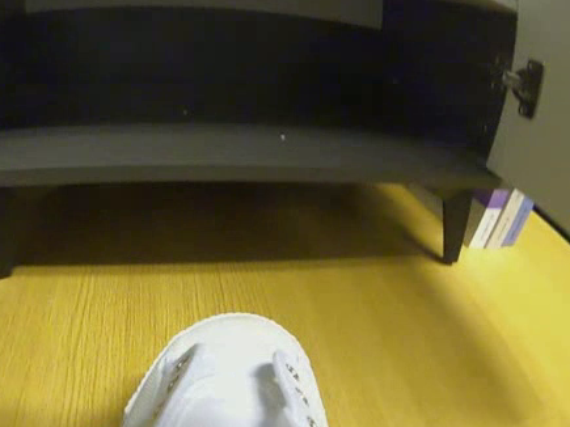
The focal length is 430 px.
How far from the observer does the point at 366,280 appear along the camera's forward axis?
399mm

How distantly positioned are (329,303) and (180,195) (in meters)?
0.226

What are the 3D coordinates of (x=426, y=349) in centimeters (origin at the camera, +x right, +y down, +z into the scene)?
(13.1, 12.4, 33.5)

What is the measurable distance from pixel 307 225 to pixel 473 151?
20.8 cm

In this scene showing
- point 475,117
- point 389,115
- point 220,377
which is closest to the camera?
point 220,377

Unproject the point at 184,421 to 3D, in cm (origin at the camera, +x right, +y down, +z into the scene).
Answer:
(-2.9, 7.9, 12.1)

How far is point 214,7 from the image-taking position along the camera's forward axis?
0.472 metres

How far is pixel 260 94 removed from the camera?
47.1cm

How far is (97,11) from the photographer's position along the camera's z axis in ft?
1.393

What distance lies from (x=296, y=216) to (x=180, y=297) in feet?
0.619

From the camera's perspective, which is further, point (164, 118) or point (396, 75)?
point (396, 75)

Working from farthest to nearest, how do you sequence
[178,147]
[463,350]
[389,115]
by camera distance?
[389,115] > [463,350] > [178,147]

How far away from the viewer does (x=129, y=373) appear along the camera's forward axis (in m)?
0.257

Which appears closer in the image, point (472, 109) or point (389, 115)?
point (472, 109)

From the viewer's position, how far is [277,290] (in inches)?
14.37

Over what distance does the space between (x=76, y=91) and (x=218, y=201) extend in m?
0.218

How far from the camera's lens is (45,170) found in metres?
0.242

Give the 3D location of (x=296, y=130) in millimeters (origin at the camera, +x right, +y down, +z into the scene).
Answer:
(14, -83, 371)

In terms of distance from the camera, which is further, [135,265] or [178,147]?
[135,265]

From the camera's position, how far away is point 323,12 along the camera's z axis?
52.0 centimetres

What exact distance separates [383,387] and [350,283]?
124mm

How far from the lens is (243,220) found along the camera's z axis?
450mm

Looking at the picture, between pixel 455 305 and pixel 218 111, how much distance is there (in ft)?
1.032
